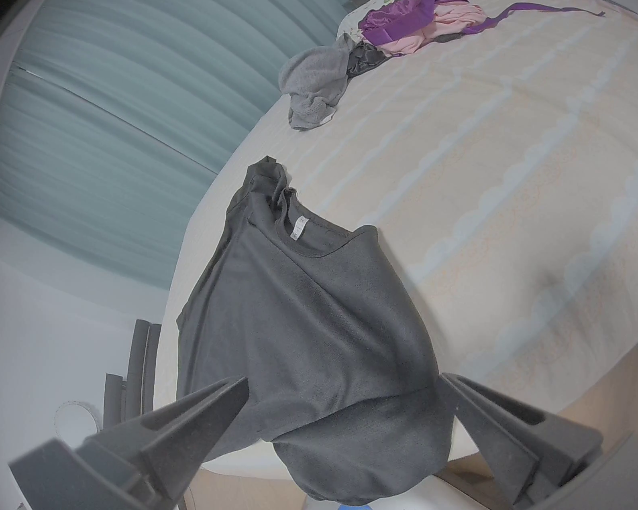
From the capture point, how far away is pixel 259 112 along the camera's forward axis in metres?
1.308

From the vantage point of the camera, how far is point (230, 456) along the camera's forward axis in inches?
7.87

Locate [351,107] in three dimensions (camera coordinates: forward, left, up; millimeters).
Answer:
(330, -54, 264)

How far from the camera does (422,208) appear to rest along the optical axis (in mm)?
160

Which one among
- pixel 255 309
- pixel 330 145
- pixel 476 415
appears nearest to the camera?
pixel 476 415

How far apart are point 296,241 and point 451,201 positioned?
17.9 cm

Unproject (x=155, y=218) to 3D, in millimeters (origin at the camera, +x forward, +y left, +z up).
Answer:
(1622, 1476, 356)

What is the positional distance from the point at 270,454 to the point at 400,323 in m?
0.203

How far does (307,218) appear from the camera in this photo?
0.875 feet

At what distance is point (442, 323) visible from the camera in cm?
11.5

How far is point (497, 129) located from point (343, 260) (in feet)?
0.609

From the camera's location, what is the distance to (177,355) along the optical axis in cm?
48.7

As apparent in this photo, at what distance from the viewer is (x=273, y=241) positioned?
0.869ft

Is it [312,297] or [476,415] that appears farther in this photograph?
[312,297]

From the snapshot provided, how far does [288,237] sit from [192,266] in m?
0.598

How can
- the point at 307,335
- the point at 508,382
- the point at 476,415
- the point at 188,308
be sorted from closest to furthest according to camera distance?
the point at 476,415
the point at 508,382
the point at 307,335
the point at 188,308

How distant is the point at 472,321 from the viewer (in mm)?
102

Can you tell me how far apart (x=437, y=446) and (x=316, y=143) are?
1.384 feet

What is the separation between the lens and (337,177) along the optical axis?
262 millimetres

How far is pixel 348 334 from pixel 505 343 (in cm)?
10.9

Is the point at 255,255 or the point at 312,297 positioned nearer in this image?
the point at 312,297

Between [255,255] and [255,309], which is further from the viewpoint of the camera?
[255,255]

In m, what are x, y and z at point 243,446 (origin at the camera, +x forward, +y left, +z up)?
(0.183, 0.098, -0.227)
